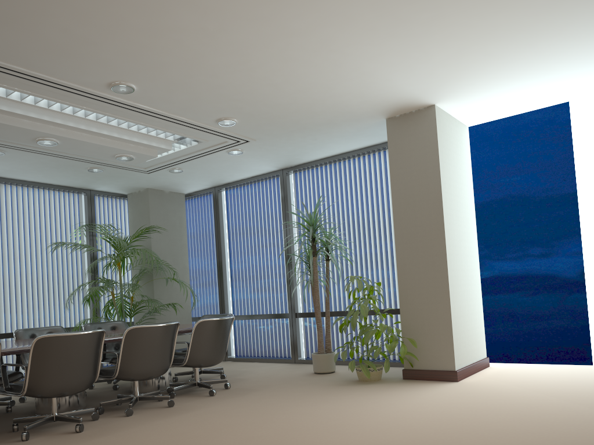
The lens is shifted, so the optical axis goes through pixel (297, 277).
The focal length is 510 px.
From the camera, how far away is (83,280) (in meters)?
8.43

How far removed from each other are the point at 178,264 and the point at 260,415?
5.10m

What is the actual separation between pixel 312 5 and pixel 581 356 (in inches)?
1190

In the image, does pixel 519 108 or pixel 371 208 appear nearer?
pixel 519 108

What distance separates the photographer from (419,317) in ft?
18.9

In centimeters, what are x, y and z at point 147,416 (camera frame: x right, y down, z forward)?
(-140, 131, 477)

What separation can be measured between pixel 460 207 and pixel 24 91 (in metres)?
4.70

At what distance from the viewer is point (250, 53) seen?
13.8ft

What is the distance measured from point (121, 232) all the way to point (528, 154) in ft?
89.2

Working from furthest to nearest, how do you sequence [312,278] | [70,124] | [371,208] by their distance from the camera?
[371,208] > [312,278] > [70,124]

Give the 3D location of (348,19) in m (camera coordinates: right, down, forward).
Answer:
(0.38, -1.90, 3.78)

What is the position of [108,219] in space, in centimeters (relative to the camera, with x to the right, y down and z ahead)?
(-330, -100, 894)

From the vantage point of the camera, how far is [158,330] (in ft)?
16.2

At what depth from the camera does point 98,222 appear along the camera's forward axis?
28.7ft

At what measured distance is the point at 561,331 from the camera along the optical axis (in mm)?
28955

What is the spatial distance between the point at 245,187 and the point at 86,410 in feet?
16.3

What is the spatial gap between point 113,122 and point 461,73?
144 inches

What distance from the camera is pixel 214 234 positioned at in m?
9.09

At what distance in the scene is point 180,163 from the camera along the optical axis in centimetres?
727

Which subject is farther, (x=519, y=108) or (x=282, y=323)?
(x=282, y=323)

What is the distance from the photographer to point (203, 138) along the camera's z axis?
6.26m

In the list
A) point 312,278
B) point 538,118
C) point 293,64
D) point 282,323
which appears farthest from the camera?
point 538,118
